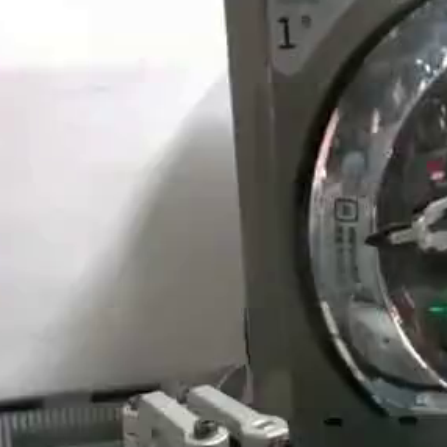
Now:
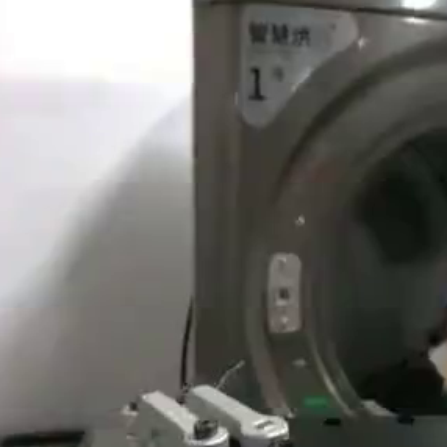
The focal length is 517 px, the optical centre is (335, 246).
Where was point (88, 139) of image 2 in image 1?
[142, 119]
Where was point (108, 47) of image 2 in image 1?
[152, 28]
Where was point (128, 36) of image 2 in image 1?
[170, 15]
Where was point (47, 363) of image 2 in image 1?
[124, 332]
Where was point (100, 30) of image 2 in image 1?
[144, 12]
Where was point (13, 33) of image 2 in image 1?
[65, 25]
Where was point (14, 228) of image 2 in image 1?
[84, 209]
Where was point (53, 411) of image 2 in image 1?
[134, 376]
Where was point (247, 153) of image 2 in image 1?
[283, 102]
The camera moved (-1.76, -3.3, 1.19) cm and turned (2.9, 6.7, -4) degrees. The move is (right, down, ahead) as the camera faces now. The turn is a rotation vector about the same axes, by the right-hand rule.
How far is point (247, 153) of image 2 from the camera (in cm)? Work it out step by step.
In image 1: (283, 102)
Lens distortion: small
Without the rotation = (283, 102) rotated by (-2.9, -6.7, 4) degrees = (231, 122)
Shift in y = 122 - 153 = -31 px
Pixels from centre = 122 - 246 = -124 px
Depth = (focal length · move down - pixels from centre · move ahead) / shift = (517 · (-3.3) - (-124) · 1.19) / (-31) = (-1706.1 - (-147.56)) / (-31) = -1558.54 / (-31) = 50.3 cm
